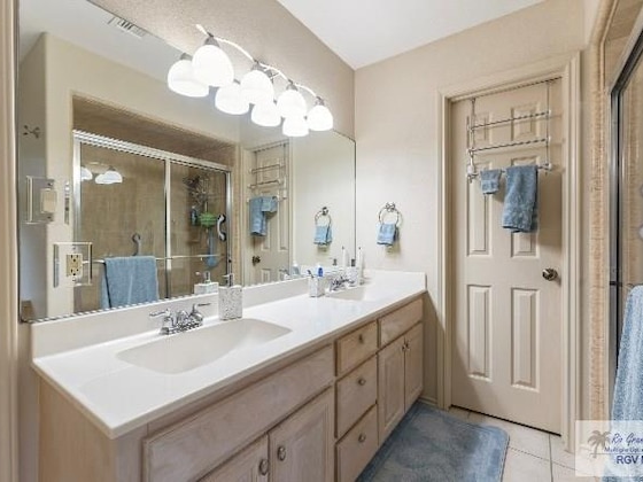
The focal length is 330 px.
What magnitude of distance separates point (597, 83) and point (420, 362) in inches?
69.0

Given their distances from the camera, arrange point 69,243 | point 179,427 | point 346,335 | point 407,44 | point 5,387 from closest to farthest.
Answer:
point 179,427 < point 5,387 < point 69,243 < point 346,335 < point 407,44

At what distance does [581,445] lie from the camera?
1591mm

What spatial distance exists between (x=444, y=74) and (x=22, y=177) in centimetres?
208

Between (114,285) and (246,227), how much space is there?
623 millimetres

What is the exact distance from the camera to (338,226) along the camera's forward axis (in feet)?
7.35

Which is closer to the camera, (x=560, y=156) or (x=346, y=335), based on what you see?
(x=346, y=335)

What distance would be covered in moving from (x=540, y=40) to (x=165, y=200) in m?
2.03

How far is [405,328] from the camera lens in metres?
1.81

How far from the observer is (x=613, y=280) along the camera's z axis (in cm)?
147

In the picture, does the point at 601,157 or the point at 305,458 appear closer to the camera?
the point at 305,458

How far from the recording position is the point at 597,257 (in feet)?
4.96

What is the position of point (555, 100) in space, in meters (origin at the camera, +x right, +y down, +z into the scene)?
(1.27, -0.76, 1.73)

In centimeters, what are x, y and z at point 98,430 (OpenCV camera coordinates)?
(-45, 39, 69)

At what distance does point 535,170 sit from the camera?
1.69 m

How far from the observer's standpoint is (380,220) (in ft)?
7.38

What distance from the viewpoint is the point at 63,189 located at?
1.04 meters

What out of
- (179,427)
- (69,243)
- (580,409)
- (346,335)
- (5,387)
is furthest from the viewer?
(580,409)

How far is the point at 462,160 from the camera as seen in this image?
6.62 ft

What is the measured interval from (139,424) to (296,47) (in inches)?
75.4

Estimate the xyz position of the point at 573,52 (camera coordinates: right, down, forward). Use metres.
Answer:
(1.28, -0.96, 1.61)

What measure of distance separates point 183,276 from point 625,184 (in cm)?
194

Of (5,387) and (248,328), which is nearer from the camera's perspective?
(5,387)
